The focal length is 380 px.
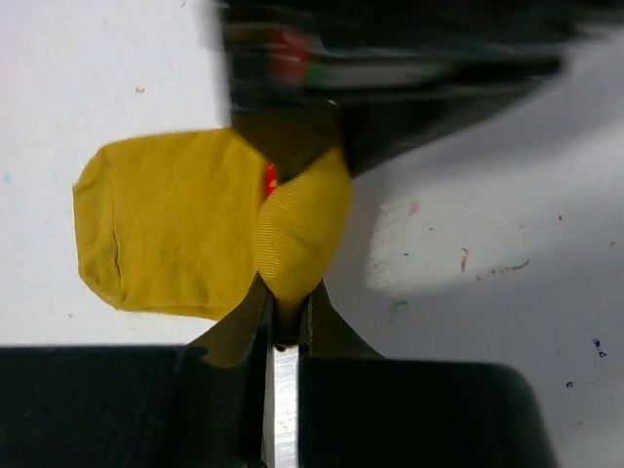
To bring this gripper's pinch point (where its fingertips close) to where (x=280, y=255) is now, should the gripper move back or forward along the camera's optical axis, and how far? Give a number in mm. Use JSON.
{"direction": "back", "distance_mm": 30}

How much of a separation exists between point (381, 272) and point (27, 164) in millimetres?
215

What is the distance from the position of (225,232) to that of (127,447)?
152 mm

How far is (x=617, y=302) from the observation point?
0.423ft

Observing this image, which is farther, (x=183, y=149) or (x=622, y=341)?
(x=183, y=149)

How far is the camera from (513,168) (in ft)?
0.461

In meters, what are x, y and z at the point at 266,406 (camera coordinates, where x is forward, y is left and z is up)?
(0.068, 0.008, -0.031)

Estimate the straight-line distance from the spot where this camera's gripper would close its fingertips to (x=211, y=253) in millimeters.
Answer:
52

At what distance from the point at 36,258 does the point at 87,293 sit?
0.044 m

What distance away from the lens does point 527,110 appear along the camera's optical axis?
0.140m

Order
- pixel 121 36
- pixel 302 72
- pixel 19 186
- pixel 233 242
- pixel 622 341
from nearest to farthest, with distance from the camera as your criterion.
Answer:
pixel 302 72 → pixel 622 341 → pixel 233 242 → pixel 121 36 → pixel 19 186

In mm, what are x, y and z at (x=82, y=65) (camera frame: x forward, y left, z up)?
(211, 128, 96)

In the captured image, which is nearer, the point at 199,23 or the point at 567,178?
the point at 567,178

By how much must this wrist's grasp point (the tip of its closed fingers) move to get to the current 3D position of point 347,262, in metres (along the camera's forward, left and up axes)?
(0.010, -0.021, 0.007)

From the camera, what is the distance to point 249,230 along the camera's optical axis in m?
0.174

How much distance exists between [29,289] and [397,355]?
0.688 ft

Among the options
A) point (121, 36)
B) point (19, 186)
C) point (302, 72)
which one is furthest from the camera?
point (19, 186)

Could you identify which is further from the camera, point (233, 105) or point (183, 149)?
point (183, 149)

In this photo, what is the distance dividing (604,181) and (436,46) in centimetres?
10.7

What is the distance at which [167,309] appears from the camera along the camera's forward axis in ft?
0.615

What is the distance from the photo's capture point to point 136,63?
7.84 inches

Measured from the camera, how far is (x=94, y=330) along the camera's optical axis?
20.3 centimetres

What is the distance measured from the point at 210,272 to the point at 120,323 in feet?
0.200

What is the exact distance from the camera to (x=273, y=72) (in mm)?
66

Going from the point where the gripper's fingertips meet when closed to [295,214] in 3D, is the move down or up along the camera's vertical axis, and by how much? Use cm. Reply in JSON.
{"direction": "up", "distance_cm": 2.4}

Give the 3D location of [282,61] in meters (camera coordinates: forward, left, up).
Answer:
(0.063, 0.005, 0.029)

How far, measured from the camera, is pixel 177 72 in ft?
0.625
